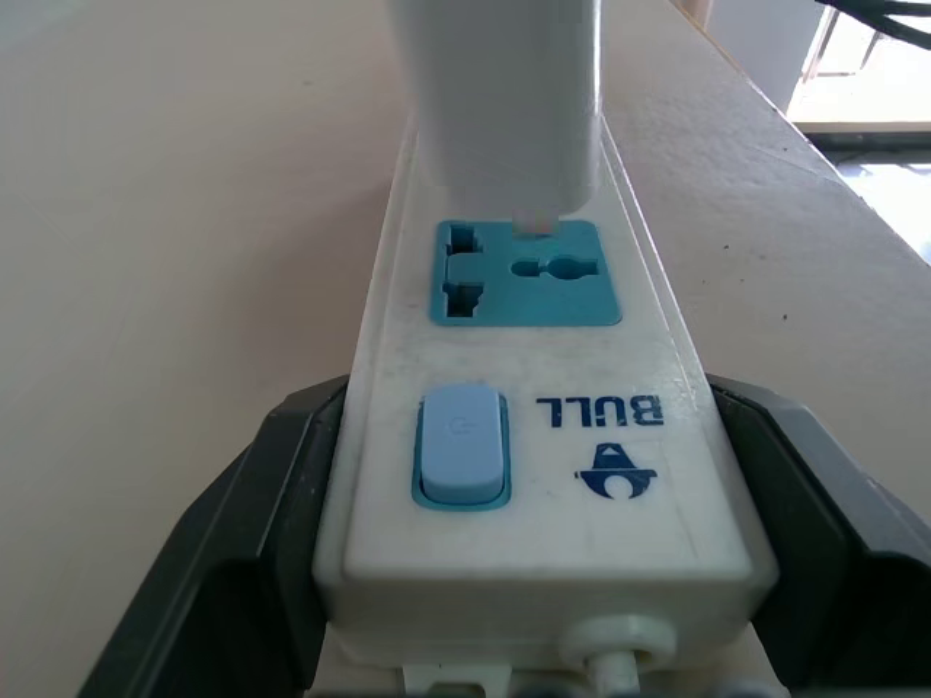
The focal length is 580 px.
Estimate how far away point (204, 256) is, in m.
0.168
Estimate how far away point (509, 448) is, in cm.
8.0
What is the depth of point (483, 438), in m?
0.078
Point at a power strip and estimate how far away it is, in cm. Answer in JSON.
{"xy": [600, 559], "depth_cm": 6.9}
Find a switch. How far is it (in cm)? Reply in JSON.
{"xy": [463, 461], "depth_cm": 7.5}
